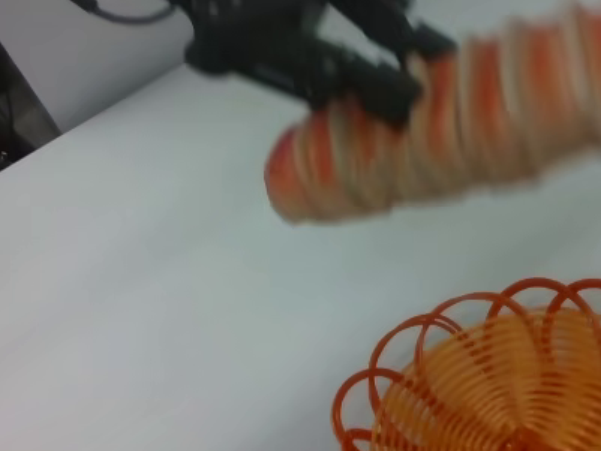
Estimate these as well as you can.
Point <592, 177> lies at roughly 46.3 cm from the camera.
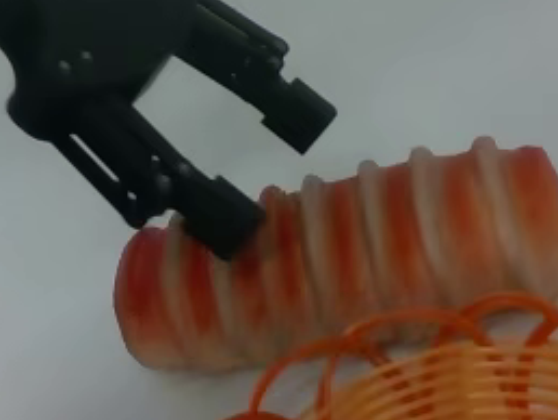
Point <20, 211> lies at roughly 54.9 cm from the camera.
